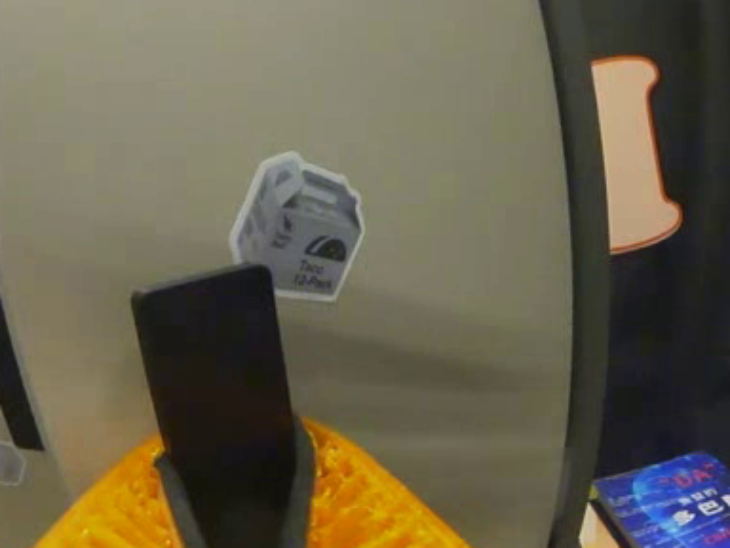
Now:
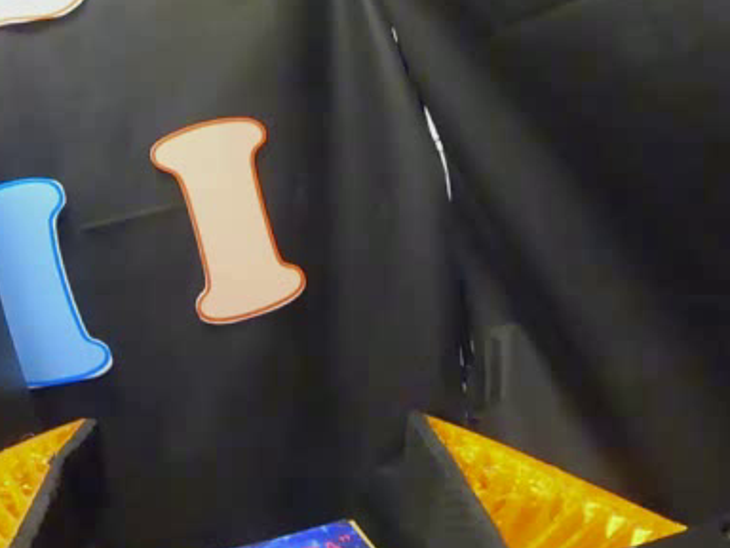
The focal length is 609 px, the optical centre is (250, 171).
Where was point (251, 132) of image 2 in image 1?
[648, 71]
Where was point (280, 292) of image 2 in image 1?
[662, 226]
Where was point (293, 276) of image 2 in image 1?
[673, 212]
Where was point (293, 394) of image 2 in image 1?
[650, 333]
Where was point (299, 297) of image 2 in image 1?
[675, 233]
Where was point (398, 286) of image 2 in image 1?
out of view
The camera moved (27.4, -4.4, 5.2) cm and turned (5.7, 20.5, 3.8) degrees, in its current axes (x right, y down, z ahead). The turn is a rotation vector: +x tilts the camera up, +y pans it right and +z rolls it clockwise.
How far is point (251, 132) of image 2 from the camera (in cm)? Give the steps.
In image 1: (648, 71)
Lens distortion: too large to triangulate
Estimated depth ≈ 88.9 cm
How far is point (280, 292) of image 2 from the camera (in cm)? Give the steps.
In image 1: (662, 226)
Lens distortion: too large to triangulate
Estimated depth ≈ 87.2 cm
